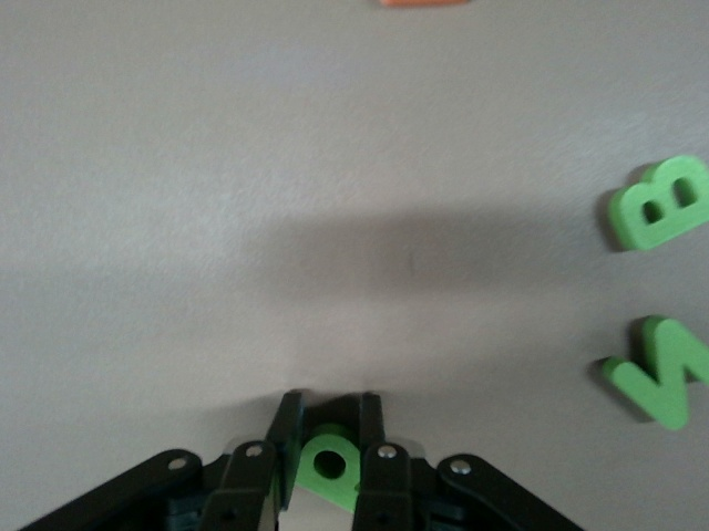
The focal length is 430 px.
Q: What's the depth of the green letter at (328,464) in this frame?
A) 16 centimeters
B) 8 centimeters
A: A
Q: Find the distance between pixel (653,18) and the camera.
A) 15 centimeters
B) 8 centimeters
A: A
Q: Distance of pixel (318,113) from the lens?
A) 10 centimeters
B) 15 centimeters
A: B
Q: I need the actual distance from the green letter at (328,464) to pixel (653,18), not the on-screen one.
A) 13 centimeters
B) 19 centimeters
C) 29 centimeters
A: B
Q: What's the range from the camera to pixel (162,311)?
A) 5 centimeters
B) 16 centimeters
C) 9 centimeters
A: B
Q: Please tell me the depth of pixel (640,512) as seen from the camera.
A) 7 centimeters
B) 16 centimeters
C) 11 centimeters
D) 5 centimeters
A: B
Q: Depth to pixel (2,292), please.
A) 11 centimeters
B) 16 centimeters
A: B
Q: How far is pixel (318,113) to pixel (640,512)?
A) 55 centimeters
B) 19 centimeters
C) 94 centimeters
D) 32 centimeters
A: B
